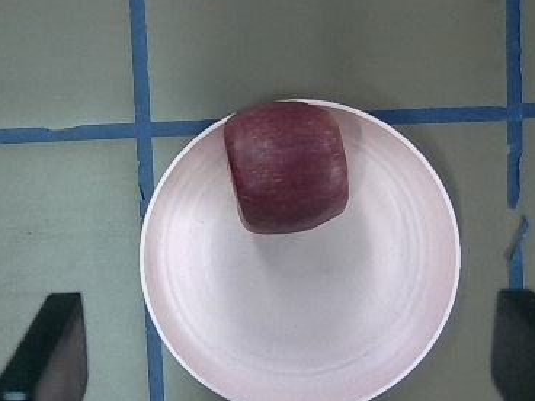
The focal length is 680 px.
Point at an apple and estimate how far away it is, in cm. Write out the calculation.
Position in the image: (287, 156)
Edge pixels: (275, 101), (301, 230)
Size in the image = √((301 - 275)² + (230 - 101)²) = 132 px
Physical size ≈ 7.4 cm
Distance from the camera = focal length · physical size / size in the image = 680 · 7.4 / 132 = 38.1 cm
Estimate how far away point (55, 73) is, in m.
0.440
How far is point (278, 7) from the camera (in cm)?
43.7
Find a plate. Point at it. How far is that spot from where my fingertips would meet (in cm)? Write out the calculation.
Where the fingertips would meet: pixel (287, 312), depth ≈ 15.9 cm
Plate: pixel (303, 323), depth ≈ 44.7 cm
Forward = object depth - fingertip depth = 44.7 - 15.9 = 28.8 cm
Right of the fingertips ≈ 3.1 cm
Down from the fingertips ≈ 7.7 cm
Straight-line distance = √(forward² + right² + down²) = √(28.8² + 3.1² + 7.7²) = 30.0 cm
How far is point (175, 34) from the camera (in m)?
0.438
